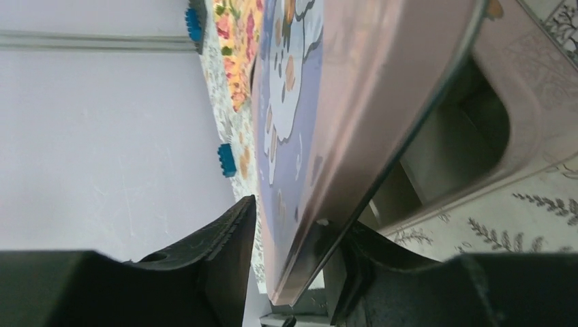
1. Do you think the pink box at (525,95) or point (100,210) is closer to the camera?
The pink box at (525,95)
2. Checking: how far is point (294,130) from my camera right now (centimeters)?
About 10.3 centimeters
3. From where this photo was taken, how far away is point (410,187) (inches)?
About 7.6 inches
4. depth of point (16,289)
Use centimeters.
About 3.1 centimeters
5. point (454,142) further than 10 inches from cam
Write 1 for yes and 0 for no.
0
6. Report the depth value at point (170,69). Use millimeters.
About 777 millimeters
